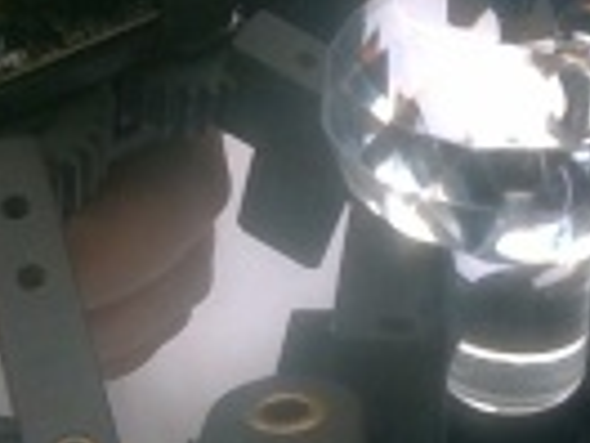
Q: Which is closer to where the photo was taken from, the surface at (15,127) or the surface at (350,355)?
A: the surface at (350,355)
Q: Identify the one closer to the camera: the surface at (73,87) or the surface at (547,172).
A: the surface at (547,172)
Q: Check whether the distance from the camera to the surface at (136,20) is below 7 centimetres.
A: no
